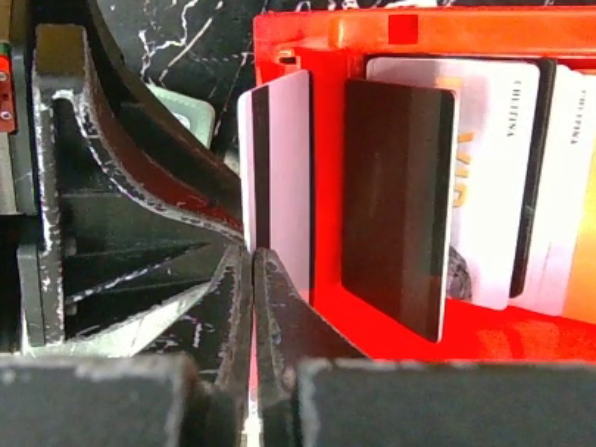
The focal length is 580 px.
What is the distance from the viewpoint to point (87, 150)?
0.419ft

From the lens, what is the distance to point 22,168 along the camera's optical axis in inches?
4.97

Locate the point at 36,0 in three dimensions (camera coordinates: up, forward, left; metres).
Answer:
(0.056, 0.137, 0.066)

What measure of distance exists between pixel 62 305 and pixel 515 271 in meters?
0.148

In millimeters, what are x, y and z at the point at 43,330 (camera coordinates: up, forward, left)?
(-30, 161, 72)

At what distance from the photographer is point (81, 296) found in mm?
162

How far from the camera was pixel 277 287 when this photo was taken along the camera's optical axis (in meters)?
0.114

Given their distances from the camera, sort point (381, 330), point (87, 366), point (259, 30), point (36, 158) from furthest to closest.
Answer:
point (381, 330) → point (259, 30) → point (36, 158) → point (87, 366)

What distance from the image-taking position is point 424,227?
0.609ft

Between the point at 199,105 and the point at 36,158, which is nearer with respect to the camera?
the point at 36,158

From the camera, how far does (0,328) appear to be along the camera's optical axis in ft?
0.505

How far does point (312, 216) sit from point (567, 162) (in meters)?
0.084

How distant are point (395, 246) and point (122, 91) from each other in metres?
0.101

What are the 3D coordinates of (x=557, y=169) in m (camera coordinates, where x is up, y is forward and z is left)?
(0.018, 0.190, -0.084)

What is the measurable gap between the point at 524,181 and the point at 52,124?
14.7 cm

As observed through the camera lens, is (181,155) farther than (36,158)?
Yes

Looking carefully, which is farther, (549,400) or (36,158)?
(36,158)

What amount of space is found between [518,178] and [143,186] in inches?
4.76

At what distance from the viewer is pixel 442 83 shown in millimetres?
187

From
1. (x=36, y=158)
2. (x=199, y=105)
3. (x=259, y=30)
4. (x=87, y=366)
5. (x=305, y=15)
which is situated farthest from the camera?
(x=199, y=105)

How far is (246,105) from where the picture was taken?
0.124 metres

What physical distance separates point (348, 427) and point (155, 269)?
0.155m

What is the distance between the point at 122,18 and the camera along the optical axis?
236mm
